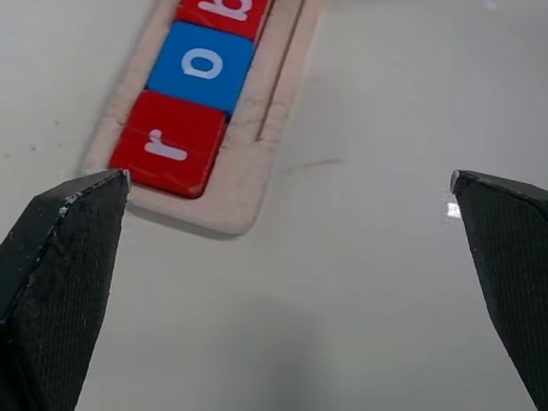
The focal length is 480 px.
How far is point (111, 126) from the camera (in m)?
0.158
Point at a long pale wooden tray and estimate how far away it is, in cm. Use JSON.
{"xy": [228, 204], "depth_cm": 15.2}
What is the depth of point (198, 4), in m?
0.176
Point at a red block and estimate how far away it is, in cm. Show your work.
Location: (170, 141)
Endpoints: (124, 129), (214, 159)
Size in the image = sqrt((214 - 124)^2 + (159 - 129)^2) = 95 px
Real size ≈ 3.1 cm
Distance from the camera = focal length * real size / size in the image = 480 * 3.1 / 95 = 15.7 cm
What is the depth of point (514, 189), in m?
0.082
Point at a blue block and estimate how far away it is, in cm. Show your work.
Location: (202, 66)
Endpoints: (160, 52), (244, 78)
Size in the image = sqrt((244 - 160)^2 + (78 - 52)^2) = 88 px
Real size ≈ 3.1 cm
Distance from the camera = focal length * real size / size in the image = 480 * 3.1 / 88 = 16.9 cm
